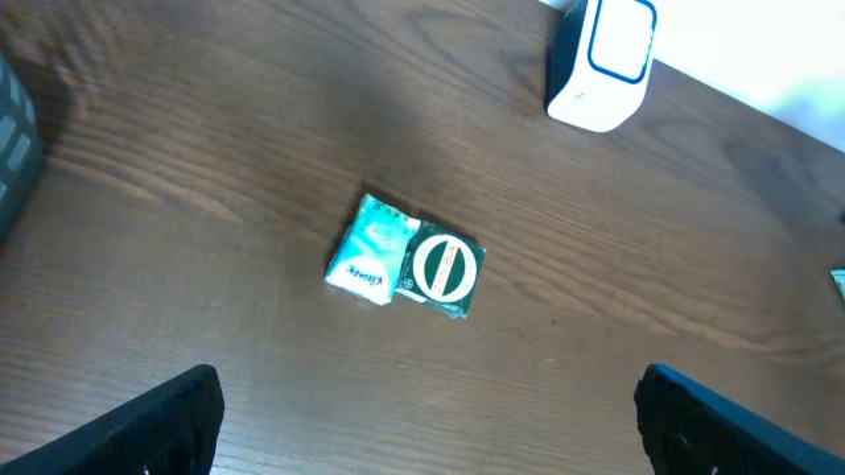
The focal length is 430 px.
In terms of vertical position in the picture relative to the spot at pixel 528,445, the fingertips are further up.
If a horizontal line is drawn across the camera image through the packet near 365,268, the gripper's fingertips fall below it.
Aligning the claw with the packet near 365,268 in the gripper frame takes 4.7 centimetres to the left and 9.2 centimetres down.
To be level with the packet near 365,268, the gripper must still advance 21.3 centimetres.
